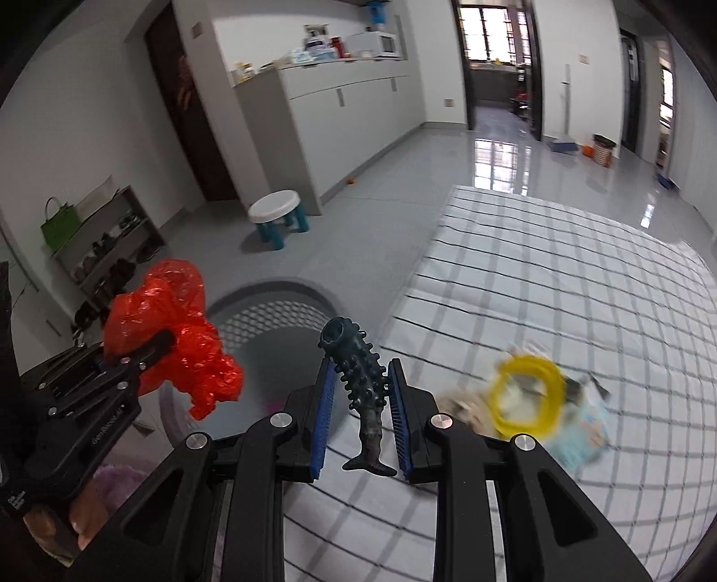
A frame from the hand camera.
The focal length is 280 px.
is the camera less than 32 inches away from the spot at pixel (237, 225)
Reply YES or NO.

NO

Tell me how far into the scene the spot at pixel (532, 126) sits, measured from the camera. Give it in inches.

Close to 81.1 inches.

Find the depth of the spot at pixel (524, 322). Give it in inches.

The depth is 10.6 inches.

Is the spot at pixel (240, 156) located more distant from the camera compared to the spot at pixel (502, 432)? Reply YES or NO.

YES

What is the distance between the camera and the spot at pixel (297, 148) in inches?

Looks like 45.5 inches.

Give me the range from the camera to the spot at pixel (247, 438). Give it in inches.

That's 2.7 inches.

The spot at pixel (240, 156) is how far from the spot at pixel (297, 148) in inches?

Close to 17.5 inches.

